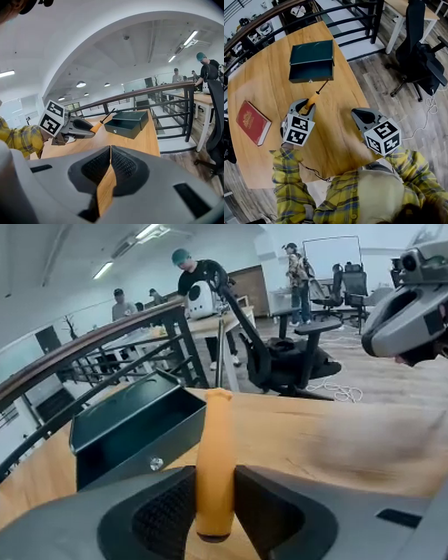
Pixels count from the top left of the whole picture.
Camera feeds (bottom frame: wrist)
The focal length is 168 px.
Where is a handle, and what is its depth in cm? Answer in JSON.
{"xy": [214, 462], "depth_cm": 9.9}
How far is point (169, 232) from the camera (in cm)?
318.7
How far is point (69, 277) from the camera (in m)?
3.518
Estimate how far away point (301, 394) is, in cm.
123.3
